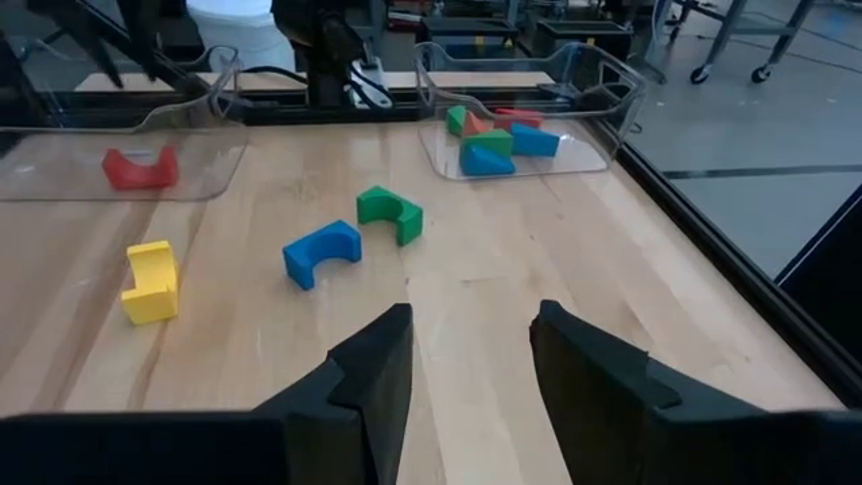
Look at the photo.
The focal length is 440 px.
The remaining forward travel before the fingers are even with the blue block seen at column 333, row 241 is 0.262 m.
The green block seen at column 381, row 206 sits 0.430 m from the camera.
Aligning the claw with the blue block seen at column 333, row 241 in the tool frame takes 0.099 m to the left and 0.076 m down.
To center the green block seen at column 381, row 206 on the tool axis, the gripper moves 0.063 m to the left and 0.061 m down.
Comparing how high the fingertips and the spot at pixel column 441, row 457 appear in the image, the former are higher.
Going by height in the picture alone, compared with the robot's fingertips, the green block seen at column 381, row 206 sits higher.
